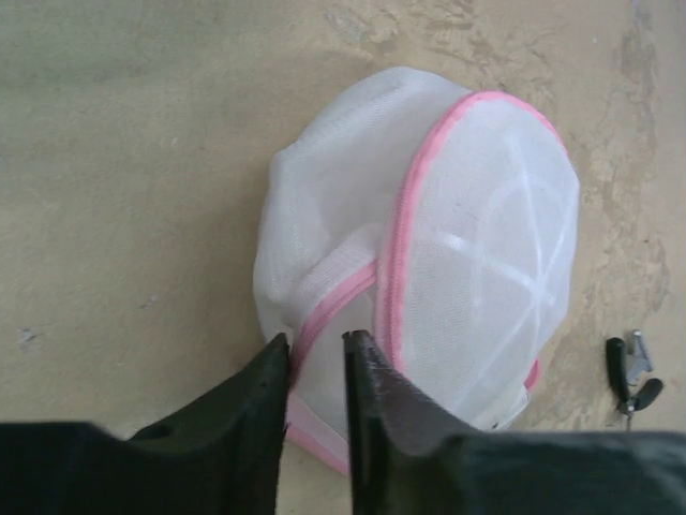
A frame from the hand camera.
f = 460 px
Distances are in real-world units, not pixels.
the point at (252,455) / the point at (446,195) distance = 9.3 cm.
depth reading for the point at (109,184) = 15.6 cm.
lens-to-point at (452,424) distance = 8.3 cm.
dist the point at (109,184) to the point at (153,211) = 1.7 cm.
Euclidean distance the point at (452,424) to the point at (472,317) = 7.2 cm.
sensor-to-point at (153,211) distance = 16.4 cm.
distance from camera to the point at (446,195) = 14.3 cm.
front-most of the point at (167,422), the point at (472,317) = The point at (167,422).
